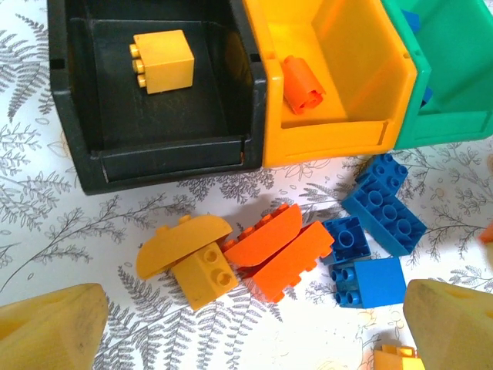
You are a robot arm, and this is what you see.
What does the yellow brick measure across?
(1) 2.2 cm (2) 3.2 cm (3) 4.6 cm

3

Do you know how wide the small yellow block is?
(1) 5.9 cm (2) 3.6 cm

2

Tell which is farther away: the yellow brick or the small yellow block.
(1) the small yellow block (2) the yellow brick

2

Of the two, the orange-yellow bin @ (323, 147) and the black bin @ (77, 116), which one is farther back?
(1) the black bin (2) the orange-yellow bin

2

